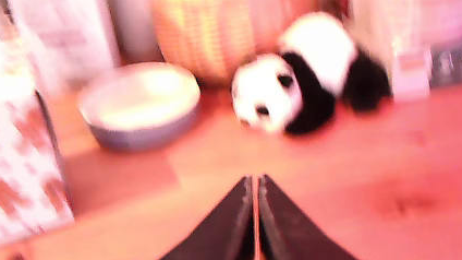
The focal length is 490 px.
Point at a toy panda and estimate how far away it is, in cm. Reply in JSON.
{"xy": [288, 91], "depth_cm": 46.8}
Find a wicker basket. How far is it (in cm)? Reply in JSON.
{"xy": [225, 6], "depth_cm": 50.9}
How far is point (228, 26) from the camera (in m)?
0.519
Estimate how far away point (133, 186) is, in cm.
42.6
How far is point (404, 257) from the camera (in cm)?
33.5
